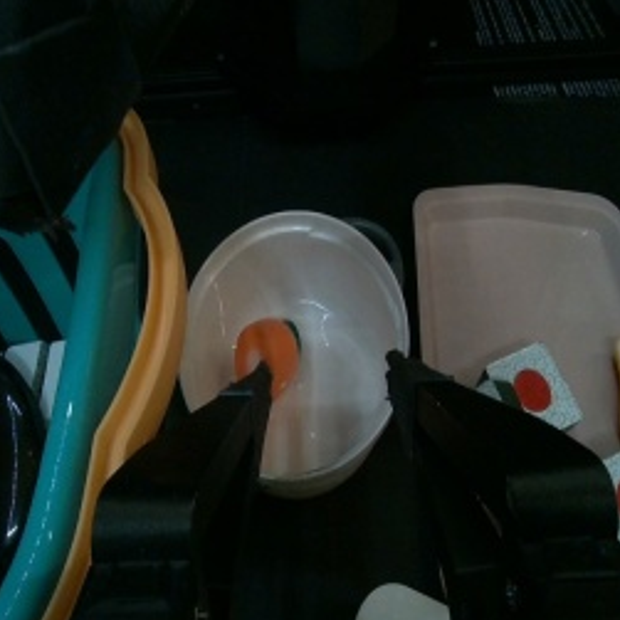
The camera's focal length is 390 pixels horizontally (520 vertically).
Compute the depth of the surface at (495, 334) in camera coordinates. Approximately 27 centimetres.
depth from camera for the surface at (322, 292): Around 26 centimetres.
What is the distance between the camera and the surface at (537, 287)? The depth is 28 centimetres.
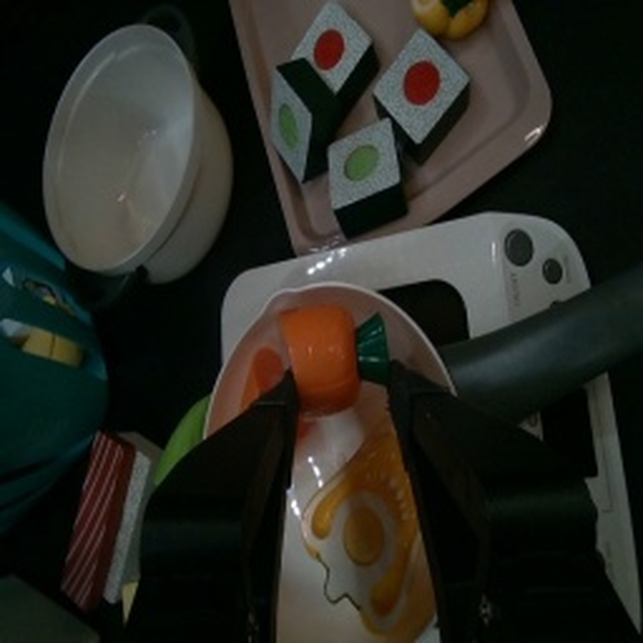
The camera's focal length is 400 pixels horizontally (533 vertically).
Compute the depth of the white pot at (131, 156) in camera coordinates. Approximately 30 centimetres.
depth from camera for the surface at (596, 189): Around 21 centimetres.
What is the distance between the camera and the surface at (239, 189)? The depth is 29 centimetres.
